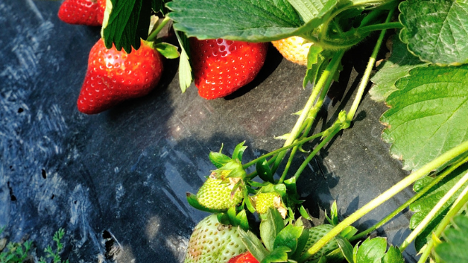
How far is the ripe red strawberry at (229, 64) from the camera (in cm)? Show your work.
Opposite edges: (190, 57), (265, 57)
Real size ≈ 3.4 cm
Apparent size = 265 - 190 = 75 px
Focal length ≈ 860 px
Depth = focal length · real size / apparent size = 860 · 3.4 / 75 = 39.0 cm
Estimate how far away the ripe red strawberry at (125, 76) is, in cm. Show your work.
Opposite edges: (85, 76), (161, 76)
Real size ≈ 3.7 cm
Apparent size = 161 - 85 = 76 px
Depth = focal length · real size / apparent size = 860 · 3.7 / 76 = 41.9 cm
